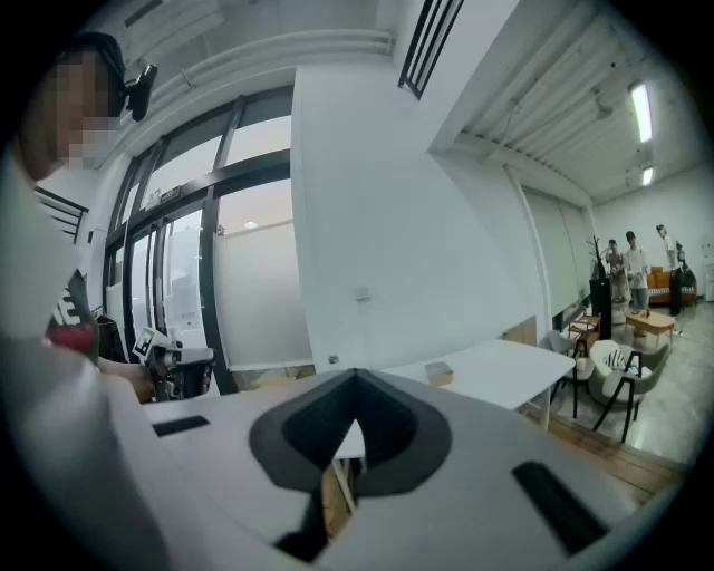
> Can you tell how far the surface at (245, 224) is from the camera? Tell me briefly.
I'd say 53.0 inches.
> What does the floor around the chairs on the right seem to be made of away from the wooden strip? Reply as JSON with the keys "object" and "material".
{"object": "floor", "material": "polished concrete or a similar smooth, shiny surface"}
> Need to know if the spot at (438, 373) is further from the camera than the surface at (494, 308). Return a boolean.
false
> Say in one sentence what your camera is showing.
A fisheye view past a dark gripper shows a bright white room with a person holding a device on the left, a white table in the middle, and chairs and more people on the right.
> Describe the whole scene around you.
I'm in a bright, white-walled room with tall dark-framed windows and doors on the left, where someone wearing a cap with a device attached to it is holding some handheld equipment. A white table with a small tan item on it stands ahead, beyond my dark gripper. On the right, the room opens into a seating area with chairs, a low wooden table, an orange sofa and a few people standing at the back under ceiling lights.
